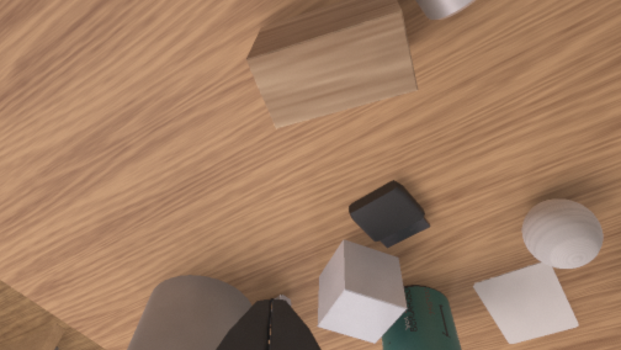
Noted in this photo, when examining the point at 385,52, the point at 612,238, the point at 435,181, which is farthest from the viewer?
the point at 612,238

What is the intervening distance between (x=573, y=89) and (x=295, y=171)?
6.19 inches

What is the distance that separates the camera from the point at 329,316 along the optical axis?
26.9 cm

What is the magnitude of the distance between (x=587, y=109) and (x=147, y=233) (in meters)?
0.283

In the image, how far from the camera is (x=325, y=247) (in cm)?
29.3

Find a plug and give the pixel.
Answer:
(388, 215)

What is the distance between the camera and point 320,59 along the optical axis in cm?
16.6

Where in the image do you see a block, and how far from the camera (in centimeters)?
(333,58), 16.5 centimeters

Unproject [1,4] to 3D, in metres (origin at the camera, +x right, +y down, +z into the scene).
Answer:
(-0.154, -0.085, 0.201)

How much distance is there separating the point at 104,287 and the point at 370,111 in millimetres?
256

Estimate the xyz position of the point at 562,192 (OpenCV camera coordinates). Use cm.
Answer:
(15.4, 1.1, 25.5)

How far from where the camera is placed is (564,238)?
9.01 inches

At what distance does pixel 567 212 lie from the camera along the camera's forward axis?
23.3 cm

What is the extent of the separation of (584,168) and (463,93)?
0.300ft

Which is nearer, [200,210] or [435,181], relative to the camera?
[435,181]

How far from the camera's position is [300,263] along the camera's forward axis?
0.997 ft

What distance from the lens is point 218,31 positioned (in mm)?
204

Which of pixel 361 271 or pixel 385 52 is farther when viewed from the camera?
pixel 361 271

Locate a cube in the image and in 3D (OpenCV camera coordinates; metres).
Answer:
[360,292], at (0.030, 0.072, 0.256)

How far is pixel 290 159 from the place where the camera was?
249 millimetres

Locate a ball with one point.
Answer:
[562, 233]

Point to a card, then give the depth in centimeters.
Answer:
[526,302], 31.7 centimeters
